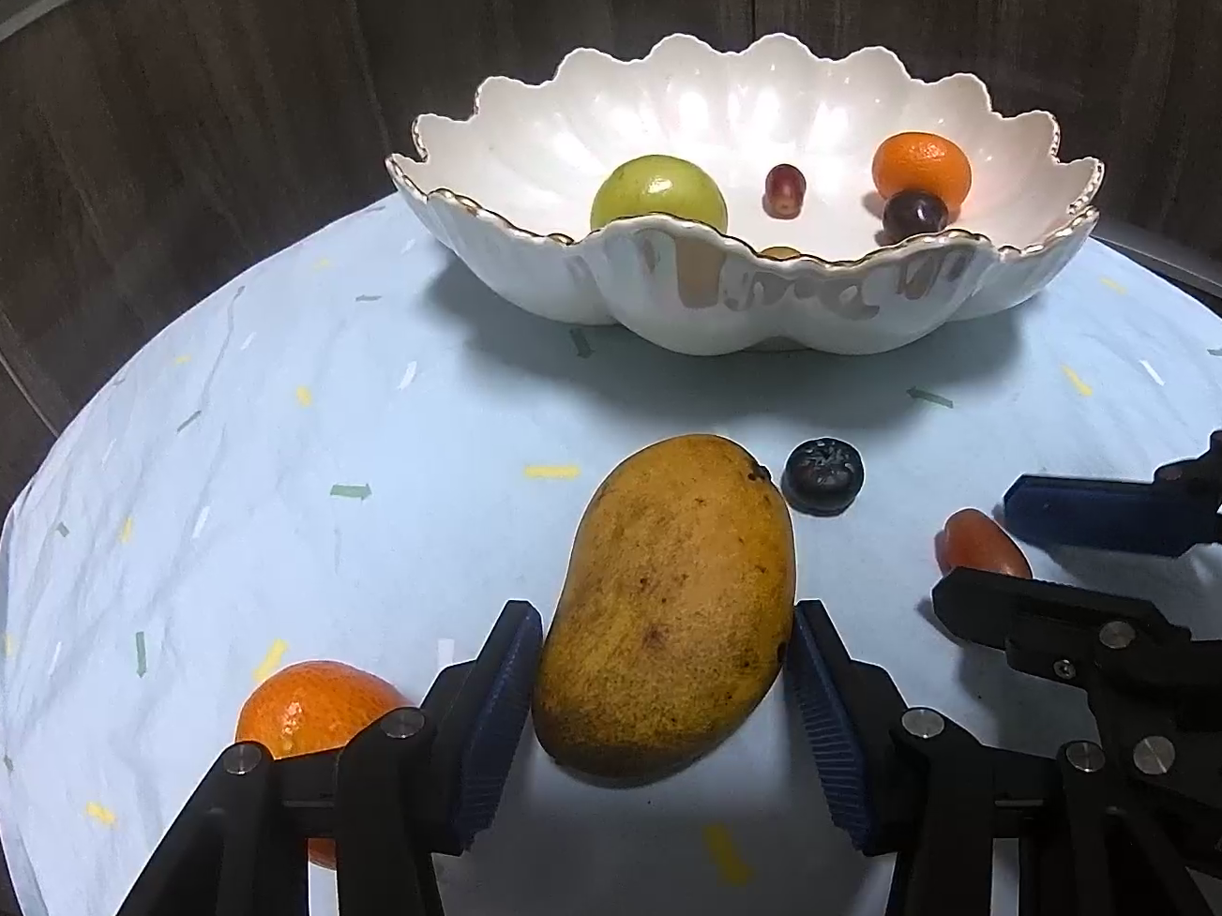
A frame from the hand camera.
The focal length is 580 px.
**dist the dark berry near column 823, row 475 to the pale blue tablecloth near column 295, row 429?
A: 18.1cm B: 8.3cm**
A

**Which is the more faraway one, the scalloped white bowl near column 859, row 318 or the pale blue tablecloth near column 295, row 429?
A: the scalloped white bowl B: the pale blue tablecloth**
B

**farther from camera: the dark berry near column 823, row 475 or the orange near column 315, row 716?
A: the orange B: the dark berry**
B

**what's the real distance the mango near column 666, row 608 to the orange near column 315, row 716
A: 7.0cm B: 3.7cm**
A

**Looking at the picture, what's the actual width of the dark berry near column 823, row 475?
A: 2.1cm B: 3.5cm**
A

